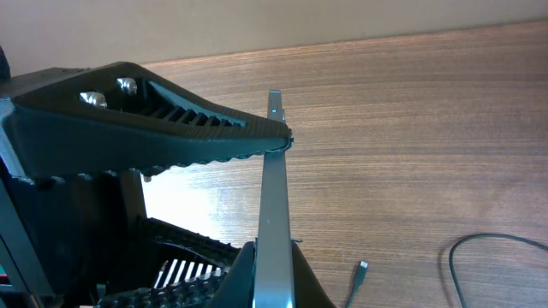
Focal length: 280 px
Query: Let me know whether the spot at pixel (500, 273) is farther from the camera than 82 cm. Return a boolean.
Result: false
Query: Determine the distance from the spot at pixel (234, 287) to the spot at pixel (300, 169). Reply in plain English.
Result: About 38.7 cm apart.
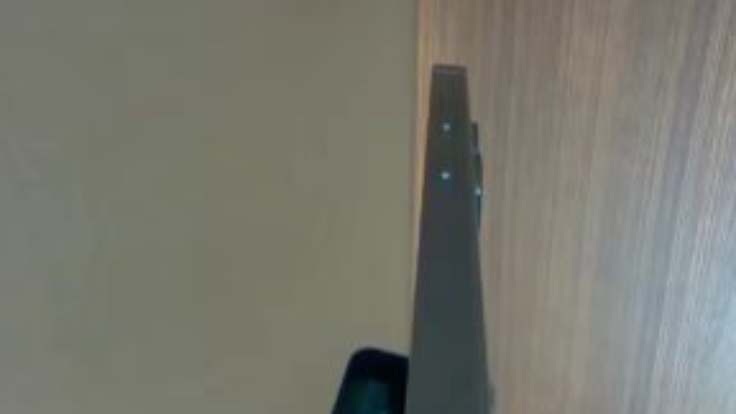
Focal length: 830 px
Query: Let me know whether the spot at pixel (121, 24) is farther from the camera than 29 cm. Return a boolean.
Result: true
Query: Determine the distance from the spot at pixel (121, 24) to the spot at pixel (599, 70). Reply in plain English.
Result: About 27.6 cm apart.
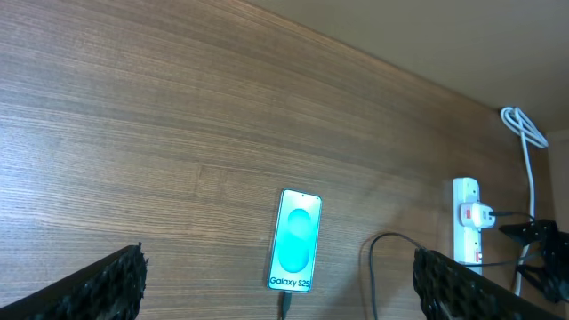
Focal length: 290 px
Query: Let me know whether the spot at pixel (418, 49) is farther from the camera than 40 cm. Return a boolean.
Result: true
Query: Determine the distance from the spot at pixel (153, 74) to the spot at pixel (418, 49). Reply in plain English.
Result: About 47.9 cm apart.
